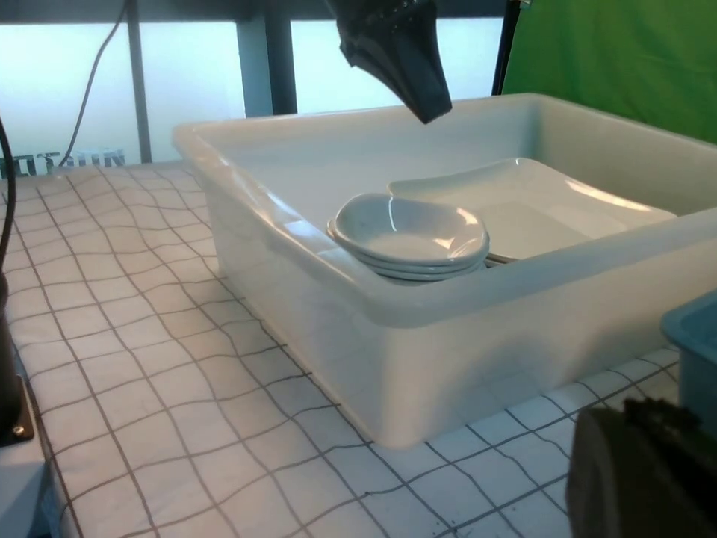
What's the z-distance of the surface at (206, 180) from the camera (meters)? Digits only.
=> 0.592
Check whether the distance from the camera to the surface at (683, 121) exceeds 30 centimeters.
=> Yep
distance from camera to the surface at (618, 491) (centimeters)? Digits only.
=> 8.5
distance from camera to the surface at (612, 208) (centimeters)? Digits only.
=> 74.0
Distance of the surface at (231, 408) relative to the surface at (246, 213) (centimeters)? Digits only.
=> 15.1
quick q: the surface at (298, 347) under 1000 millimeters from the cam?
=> Yep
